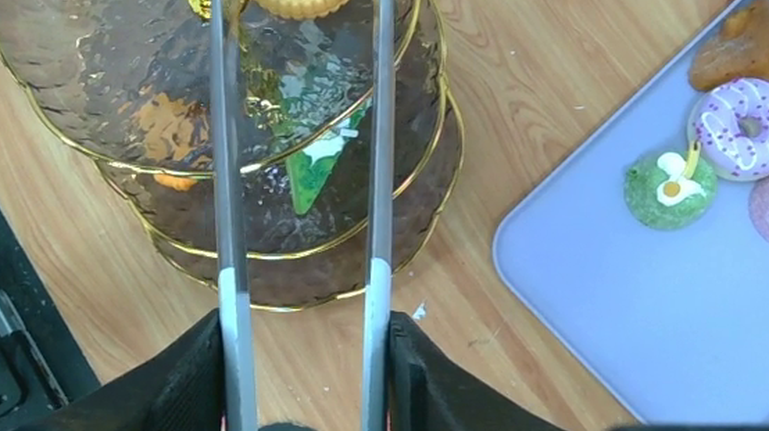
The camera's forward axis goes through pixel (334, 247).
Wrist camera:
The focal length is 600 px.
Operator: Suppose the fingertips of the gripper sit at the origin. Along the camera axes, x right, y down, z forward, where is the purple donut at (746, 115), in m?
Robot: (0.280, -0.107, 0.244)
